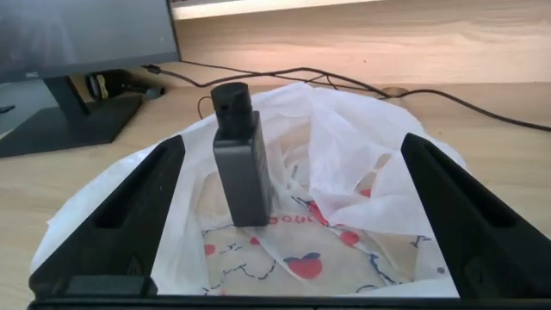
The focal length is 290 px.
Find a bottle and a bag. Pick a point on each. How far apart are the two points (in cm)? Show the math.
Bottle: at (241, 159), depth ≈ 23.8 cm
Bag: at (345, 137), depth ≈ 29.4 cm
Difference across the image ≈ 10.3 cm
Depth difference = 29.4 - 23.8 = 5.6 cm
Distance = √(difference across the image² + depth difference²) = √(10.3² + 5.6²) = 11.7 cm
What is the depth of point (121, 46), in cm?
45.9
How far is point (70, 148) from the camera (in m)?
0.48
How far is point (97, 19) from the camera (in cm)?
44.3
